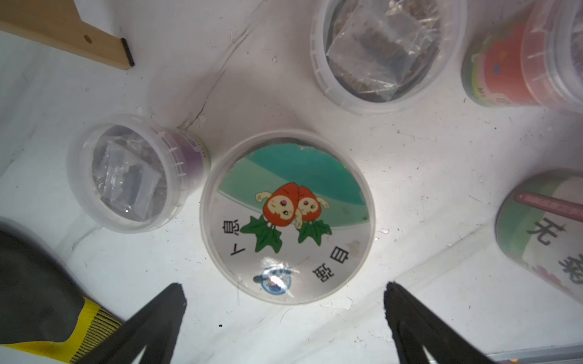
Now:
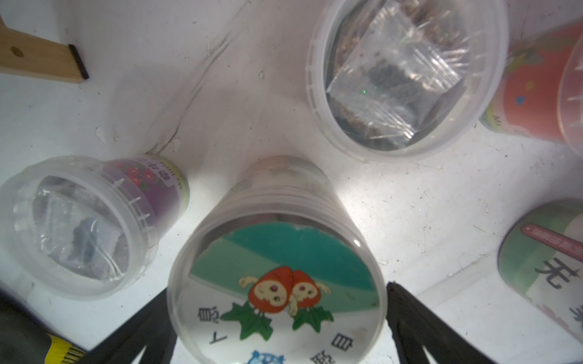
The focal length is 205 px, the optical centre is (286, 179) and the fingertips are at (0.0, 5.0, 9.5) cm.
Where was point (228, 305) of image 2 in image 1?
[247, 218]
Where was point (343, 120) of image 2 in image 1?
[340, 78]
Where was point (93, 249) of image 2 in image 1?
[136, 193]
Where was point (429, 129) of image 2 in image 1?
[411, 85]
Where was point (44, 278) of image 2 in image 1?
[97, 216]
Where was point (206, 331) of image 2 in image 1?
[228, 243]
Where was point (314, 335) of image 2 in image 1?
[315, 248]
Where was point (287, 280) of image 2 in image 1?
[294, 195]
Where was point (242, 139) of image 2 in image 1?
[257, 115]
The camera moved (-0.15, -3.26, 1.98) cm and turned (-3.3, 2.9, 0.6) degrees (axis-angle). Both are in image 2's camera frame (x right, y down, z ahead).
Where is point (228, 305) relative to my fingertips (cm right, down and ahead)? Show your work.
In image 1: (247, 218)
Lens distortion: small
Corrected for the turn = (247, 218) rotated by (3.3, -2.9, -0.6) degrees = (237, 207)
Parallax in y = 207 − 305 = -98 px
Pixels from centre = 207 − 179 = 28 px
Depth = (focal length × move down − pixels from centre × move ahead) / parallax = (205 × (-3.26) − 28 × 1.98) / (-98) = (-668.3 − 55.44) / (-98) = -723.74 / (-98) = 7.4 cm
Right of the camera ≈ -2.1 cm
Down from the camera ≈ 4.3 cm
Offset = (right, down, depth) − fingertips = (-2.1, 4.3, 7.4) − (0.0, 5.0, 9.5) = (-2.1, -0.7, -2.1) cm
Is that point where the fingertips would close? maybe
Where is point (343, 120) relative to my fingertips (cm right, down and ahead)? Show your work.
In image 1: (340, 78)
Lens distortion: small, but non-square pixels can throw off triangulation
Estimated depth ≈ 8.2 cm
Right of the camera ≈ 2.3 cm
Down from the camera ≈ -2.2 cm
Offset = (right, down, depth) − fingertips = (2.3, -2.2, 8.2) − (0.0, 5.0, 9.5) = (2.3, -7.2, -1.3) cm
Is that point where the fingertips would close? no
